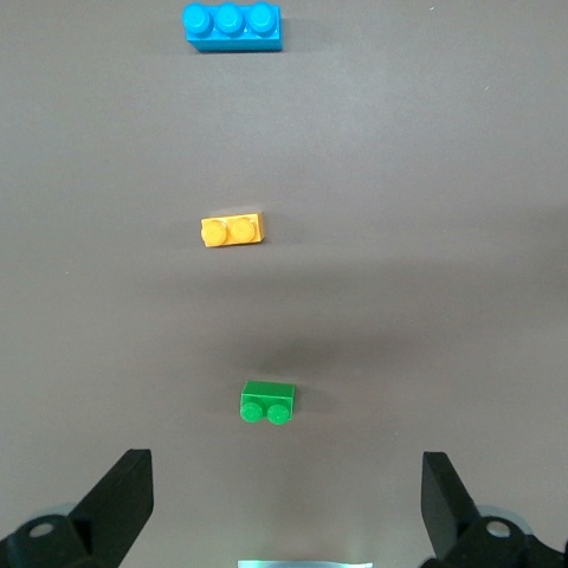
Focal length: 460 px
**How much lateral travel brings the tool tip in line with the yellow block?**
left by 7.7 centimetres

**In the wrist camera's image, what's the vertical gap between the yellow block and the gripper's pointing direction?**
up by 9.7 centimetres

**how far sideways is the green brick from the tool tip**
left by 5.7 centimetres

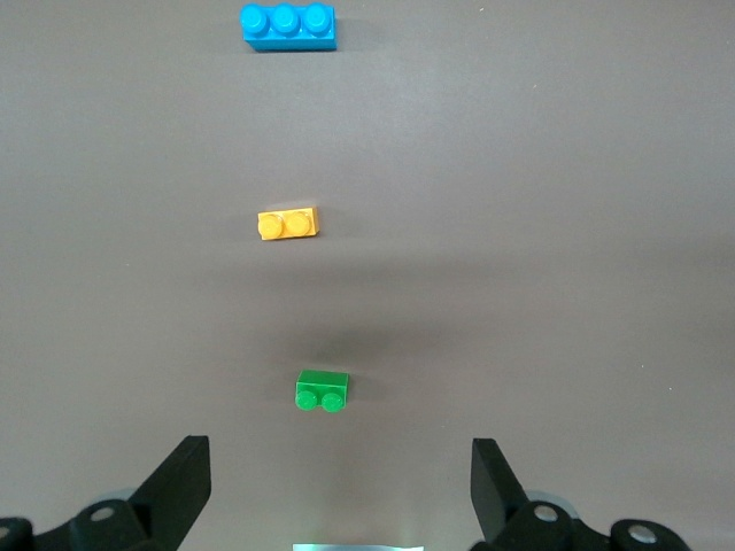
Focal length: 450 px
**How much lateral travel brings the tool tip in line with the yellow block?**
left by 7.1 centimetres

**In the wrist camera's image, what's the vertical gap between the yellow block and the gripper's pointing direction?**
up by 9.7 centimetres

